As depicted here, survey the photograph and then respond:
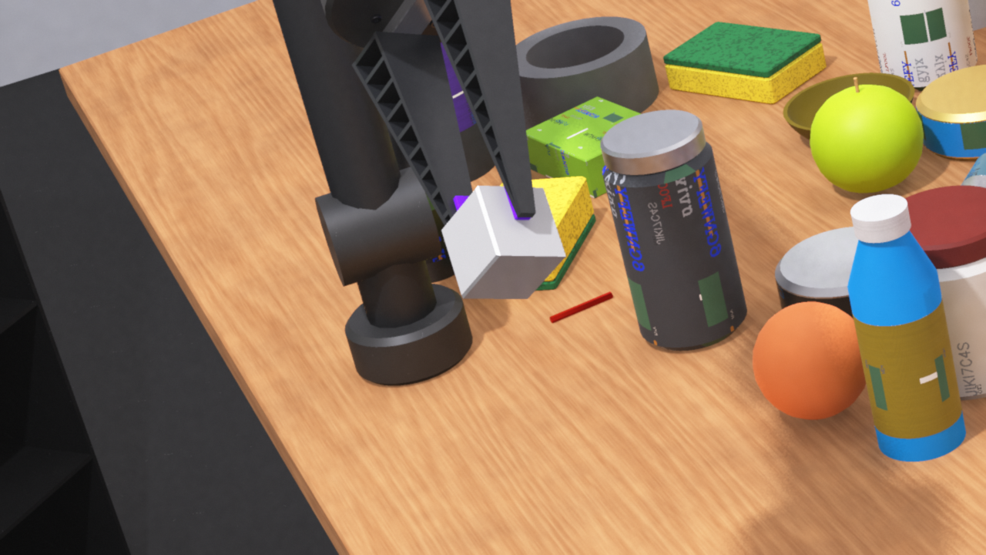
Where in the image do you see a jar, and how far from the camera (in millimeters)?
[672,230], 1514 millimeters

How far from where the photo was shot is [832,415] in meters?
1.440

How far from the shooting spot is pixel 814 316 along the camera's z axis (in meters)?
1.423

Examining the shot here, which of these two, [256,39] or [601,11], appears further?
[256,39]

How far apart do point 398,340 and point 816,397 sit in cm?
29.5

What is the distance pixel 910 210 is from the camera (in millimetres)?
1431

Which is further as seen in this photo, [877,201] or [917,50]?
[917,50]

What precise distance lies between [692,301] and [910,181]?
0.235 m

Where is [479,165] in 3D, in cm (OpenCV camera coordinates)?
(-1.0, -8.2, 185.9)

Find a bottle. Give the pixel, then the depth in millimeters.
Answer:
(903, 335), 1352 millimeters

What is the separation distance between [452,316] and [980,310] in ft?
1.171

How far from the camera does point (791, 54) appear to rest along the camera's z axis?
1857 millimetres

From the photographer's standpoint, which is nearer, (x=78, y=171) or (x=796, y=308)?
(x=796, y=308)

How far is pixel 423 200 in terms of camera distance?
5.147ft

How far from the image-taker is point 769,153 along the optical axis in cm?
178.1

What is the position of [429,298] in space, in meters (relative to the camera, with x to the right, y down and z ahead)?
(-0.040, 0.013, 1.605)

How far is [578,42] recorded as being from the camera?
195.3 cm

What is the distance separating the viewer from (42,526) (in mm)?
3076

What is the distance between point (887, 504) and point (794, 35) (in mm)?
607
